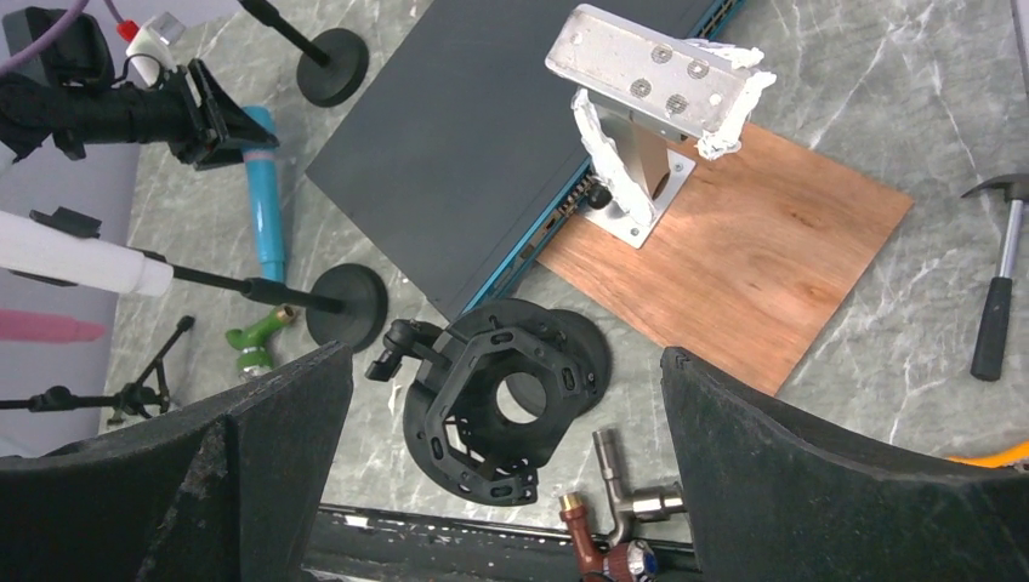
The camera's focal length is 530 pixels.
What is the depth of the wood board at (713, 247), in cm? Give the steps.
Actual span ≈ 21.9 cm
Edges: (650, 338), (788, 141)
Span in pixels = √((788 - 650)² + (338 - 141)²) = 241 px
Distance from the camera = focal length · actual span / span in pixels = 530 · 21.9 / 241 = 48.2 cm
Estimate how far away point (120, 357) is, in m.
0.77
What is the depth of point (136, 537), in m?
0.07
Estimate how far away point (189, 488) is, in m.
0.08
